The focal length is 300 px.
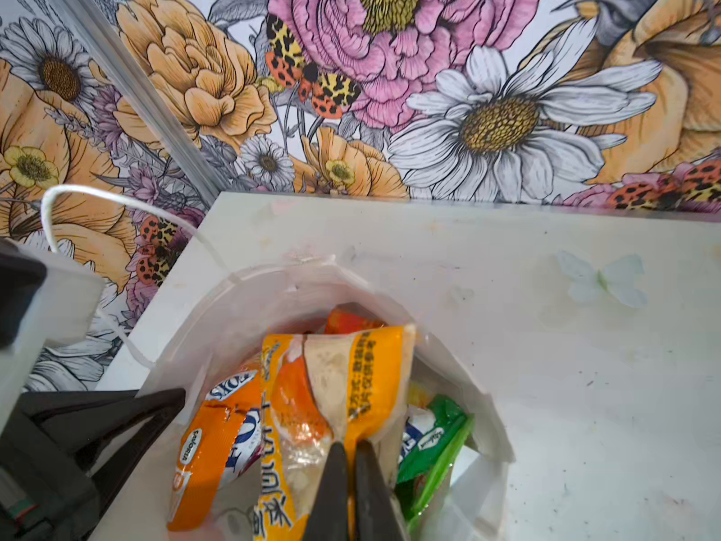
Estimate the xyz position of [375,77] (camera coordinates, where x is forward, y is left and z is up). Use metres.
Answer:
(0.459, -0.021, 0.263)

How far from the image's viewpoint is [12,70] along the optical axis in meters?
0.43

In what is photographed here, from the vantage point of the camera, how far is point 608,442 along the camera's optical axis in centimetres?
33.7

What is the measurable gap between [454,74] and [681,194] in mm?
376

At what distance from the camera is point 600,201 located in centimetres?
51.3

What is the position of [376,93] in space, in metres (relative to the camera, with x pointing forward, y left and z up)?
(0.477, -0.023, 0.251)

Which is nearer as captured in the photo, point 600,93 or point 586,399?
point 586,399

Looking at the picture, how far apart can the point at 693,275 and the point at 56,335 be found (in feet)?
2.07

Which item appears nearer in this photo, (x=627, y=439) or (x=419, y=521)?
(x=419, y=521)

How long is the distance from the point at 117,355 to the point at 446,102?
27.50 inches

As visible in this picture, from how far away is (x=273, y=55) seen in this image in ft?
1.57

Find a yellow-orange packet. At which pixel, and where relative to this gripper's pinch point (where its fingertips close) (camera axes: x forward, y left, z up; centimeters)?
(363, 375), offset (0.4, -0.5, 2.4)

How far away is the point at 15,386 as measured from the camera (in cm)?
9.9

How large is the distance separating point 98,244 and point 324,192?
0.44 metres

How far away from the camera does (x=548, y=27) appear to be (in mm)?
363

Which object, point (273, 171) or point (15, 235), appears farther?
point (273, 171)

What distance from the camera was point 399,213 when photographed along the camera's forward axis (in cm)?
58.4

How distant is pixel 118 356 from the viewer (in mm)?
546
